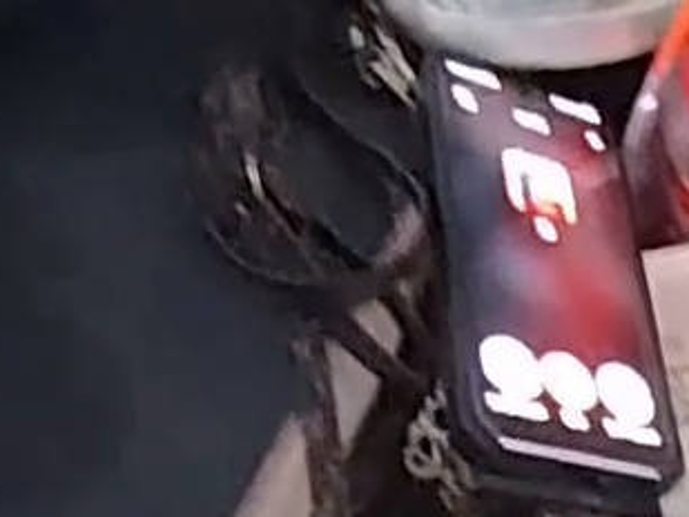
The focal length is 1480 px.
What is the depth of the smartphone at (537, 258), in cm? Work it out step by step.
Edges: (484, 66), (573, 516)
Real size parallel to the image plane ≈ 14.8 cm
Size in pixels = √((573 - 484)² + (516 - 66)²) = 459 px
Depth = focal length · real size / size in pixels = 1480 · 14.8 / 459 = 47.7 cm
